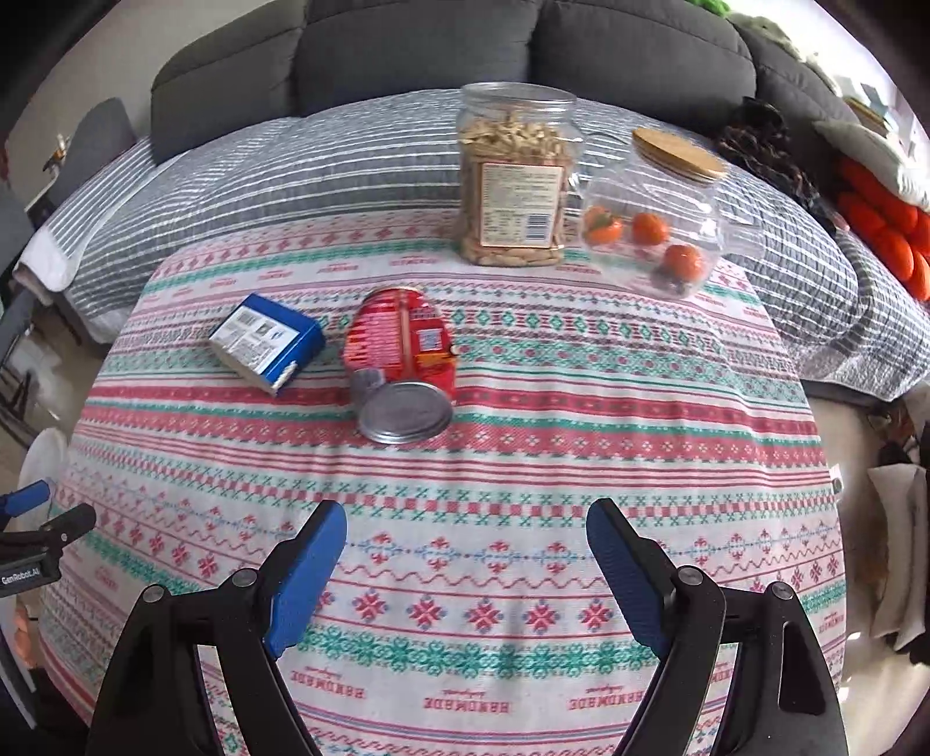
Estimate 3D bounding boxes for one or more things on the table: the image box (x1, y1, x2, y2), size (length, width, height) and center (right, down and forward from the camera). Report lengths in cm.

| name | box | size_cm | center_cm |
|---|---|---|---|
| red tin can | [343, 287, 456, 444] | [8.0, 6.0, 4.7] | [-3.6, -0.7, 20.4] |

